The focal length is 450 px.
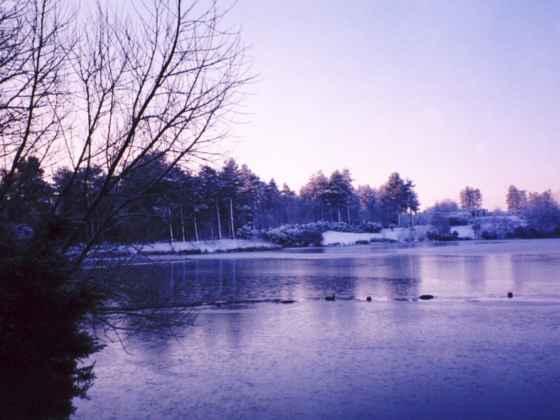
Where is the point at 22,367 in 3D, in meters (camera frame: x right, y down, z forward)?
(-2.05, 1.25, 3.60)

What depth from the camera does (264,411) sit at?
6.50 metres

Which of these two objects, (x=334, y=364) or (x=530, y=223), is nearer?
(x=334, y=364)

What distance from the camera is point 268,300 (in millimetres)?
16000

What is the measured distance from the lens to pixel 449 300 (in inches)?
604

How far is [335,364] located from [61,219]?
6108 mm

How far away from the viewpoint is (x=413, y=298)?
52.2 ft

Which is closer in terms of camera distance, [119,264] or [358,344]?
[119,264]

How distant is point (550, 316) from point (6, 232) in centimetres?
1326

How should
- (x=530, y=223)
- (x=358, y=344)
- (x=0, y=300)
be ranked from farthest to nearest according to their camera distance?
(x=530, y=223), (x=358, y=344), (x=0, y=300)

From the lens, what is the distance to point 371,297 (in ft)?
52.4

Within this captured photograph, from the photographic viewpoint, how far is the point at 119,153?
4.52 metres

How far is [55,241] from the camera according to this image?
393cm

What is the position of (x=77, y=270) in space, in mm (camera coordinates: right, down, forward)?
(-1866, 558, 4172)

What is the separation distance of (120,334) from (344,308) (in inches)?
261

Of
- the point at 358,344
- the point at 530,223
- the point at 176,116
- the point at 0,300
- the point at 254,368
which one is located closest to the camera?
the point at 0,300

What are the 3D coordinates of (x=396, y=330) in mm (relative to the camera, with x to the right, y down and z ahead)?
(2826, 2939, 10992)

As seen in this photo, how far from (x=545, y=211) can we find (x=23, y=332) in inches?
3323

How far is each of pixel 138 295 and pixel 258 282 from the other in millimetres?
16310

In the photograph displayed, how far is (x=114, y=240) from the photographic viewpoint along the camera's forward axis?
533 cm

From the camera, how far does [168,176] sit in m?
5.13

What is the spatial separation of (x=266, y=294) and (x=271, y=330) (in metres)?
6.19

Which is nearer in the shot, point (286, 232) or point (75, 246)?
point (75, 246)
